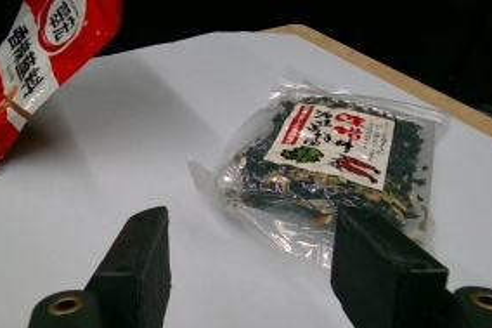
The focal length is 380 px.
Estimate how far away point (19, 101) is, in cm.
35.3
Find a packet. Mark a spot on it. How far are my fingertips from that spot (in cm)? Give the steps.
Where the fingertips would meet: at (249, 230), depth ≈ 11.2 cm
Packet: at (333, 150), depth ≈ 33.4 cm
Ahead = object depth − fingertip depth = 33.4 − 11.2 = 22.2 cm
Right of the fingertips ≈ 9.2 cm
Down from the fingertips ≈ -5.8 cm
Straight-line distance = √(ahead² + right² + down²) = √(22.2² + 9.2² + (-5.8)²) = 24.7 cm
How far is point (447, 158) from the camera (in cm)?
36.5
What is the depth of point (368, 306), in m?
0.082
